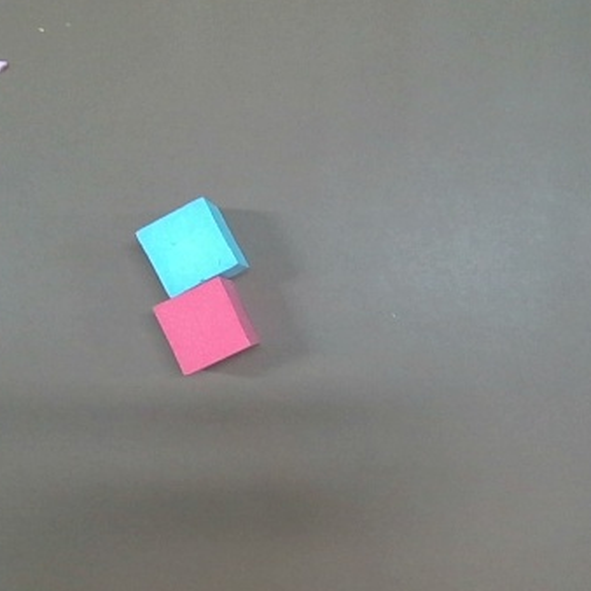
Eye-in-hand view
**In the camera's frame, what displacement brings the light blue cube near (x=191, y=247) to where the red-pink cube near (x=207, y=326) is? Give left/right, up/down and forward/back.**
Right: 11 mm; down: 60 mm; forward: 7 mm.

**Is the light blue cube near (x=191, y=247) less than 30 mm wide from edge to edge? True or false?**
False.

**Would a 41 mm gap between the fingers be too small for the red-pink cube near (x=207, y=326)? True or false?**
True.

